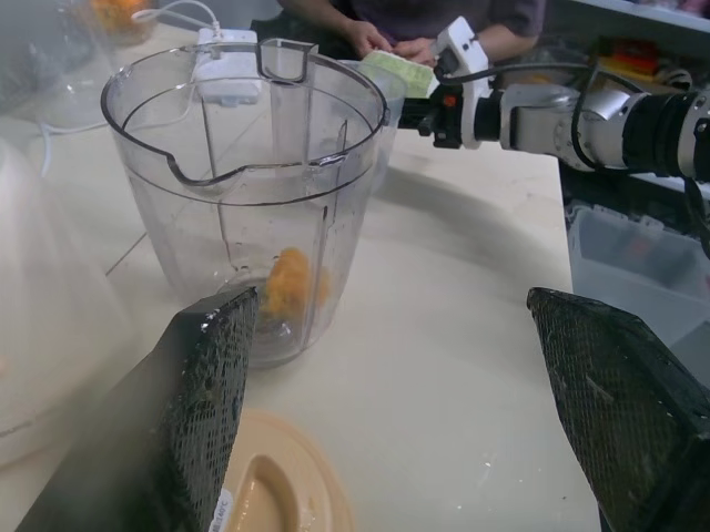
Looking through the camera, point [276, 437] is about 233 mm away.
The difference in camera distance, point [526, 22] minus point [221, 408], is 797 mm.
As the crow flies, point [330, 503] to point [276, 437] is 43 mm.
Of the pair point [601, 165] and point [330, 503], the one farther out is point [601, 165].
The estimated distance from point [213, 331] to point [601, 165] is 377 mm.
The depth of point [50, 229] is 204 mm.
Measured in 3D, the distance from point [221, 408] to point [50, 229] is 183 mm.
From the viewpoint of this photo, point [213, 331] is 70 mm away.
